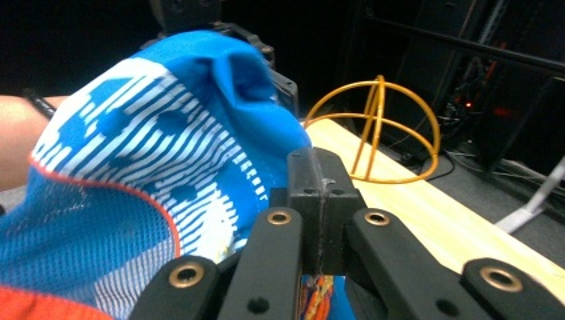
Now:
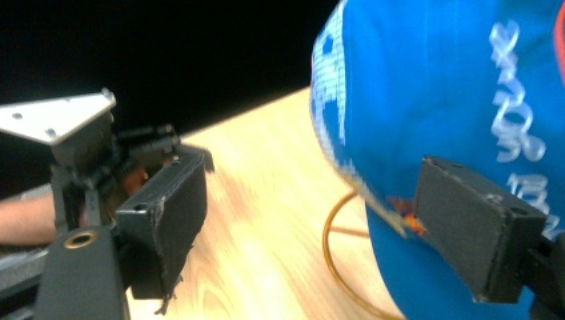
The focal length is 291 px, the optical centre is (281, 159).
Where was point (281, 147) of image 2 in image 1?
hidden
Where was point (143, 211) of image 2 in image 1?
moved
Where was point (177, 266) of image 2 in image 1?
on the gripper
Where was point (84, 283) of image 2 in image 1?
on the gripper
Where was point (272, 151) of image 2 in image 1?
hidden
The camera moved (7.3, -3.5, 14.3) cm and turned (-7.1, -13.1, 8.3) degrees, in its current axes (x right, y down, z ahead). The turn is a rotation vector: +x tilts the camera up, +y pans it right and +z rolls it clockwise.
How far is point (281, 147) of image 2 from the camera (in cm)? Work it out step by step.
Match in image 1: hidden, so can't triangulate
Estimated depth ≈ 44.0 cm
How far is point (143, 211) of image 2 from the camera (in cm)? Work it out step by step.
Match in image 1: it moved, so can't triangulate
Estimated depth ≈ 6.5 cm
